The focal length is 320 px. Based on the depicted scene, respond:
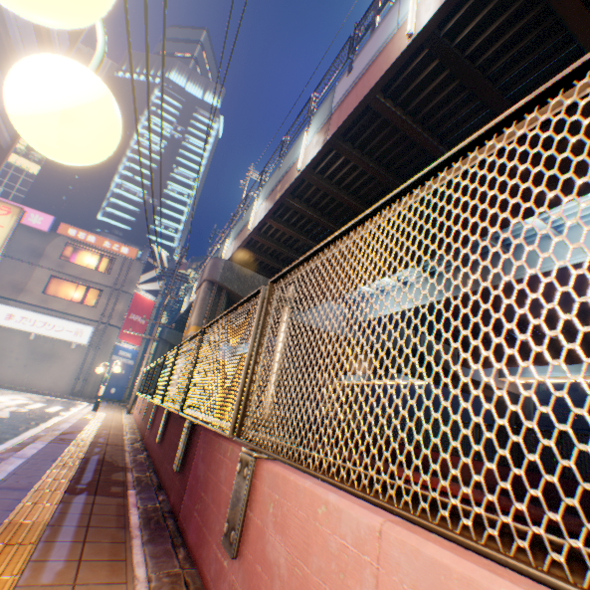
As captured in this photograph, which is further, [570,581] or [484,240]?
[484,240]

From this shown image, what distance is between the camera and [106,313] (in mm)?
25731

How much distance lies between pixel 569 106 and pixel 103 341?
2936 cm

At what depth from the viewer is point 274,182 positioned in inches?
564

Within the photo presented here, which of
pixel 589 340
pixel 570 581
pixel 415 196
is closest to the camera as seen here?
pixel 570 581

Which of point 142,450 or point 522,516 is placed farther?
point 522,516

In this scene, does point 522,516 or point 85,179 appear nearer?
point 522,516

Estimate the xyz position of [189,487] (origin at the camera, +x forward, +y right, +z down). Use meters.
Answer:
(3.39, -1.15, 2.08)

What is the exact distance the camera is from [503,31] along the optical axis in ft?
22.6

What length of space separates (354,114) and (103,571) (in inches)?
397

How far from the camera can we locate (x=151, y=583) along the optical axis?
7.32ft

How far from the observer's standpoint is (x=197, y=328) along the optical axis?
57.3 ft

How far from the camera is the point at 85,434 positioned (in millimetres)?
7902

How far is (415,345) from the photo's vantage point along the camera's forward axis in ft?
80.7

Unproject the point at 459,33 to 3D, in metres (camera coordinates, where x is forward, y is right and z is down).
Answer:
(7.10, 3.56, -5.67)

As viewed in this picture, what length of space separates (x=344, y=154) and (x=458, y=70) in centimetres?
359

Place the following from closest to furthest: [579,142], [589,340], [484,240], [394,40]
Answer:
[579,142] → [394,40] → [484,240] → [589,340]

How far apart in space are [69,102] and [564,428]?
1383mm

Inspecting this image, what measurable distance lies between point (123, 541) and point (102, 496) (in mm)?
1313

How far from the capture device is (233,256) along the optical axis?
18304mm

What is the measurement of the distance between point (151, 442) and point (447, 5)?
35.8ft

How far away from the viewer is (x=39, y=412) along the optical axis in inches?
476

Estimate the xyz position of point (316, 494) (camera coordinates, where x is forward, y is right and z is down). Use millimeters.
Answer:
(1506, 105, 963)
